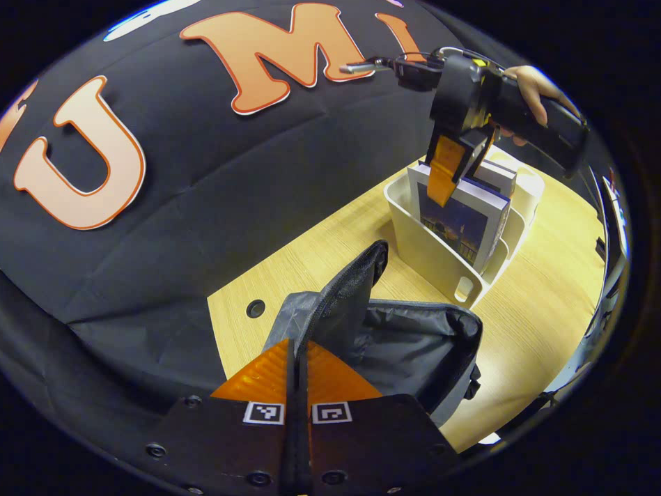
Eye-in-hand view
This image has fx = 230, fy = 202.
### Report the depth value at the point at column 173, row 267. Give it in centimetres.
It's about 44.1 centimetres away.

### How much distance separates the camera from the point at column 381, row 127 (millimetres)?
Looks like 525 millimetres.

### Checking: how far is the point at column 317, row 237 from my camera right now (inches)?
Depth: 24.9 inches.

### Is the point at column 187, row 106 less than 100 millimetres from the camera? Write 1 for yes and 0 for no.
0

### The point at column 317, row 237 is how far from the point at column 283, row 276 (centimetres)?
I get 15.7 centimetres.

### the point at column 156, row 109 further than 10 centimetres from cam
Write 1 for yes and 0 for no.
1

